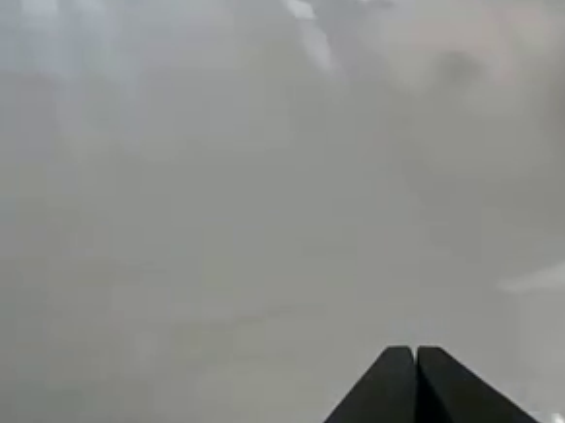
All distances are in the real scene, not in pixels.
how far is it point (492,367) to point (57,212)
=> 144 mm.
If you measured straight from point (37,33) to point (94,90) with a ruler, what would you get?
=> 23 mm.
Which one is farther, camera-wise: point (239,270) or point (560,350)?
=> Point (560,350).
What's the depth of point (391,404) in this frame?
=> 77 mm.
how far between point (391,404) and point (560,350)
=> 175 mm.
Between point (57,212) and point (492,367), how much farther out is the latter?
=> 35 mm.
How far does the camera sit from point (37,33)?
=> 197 mm.
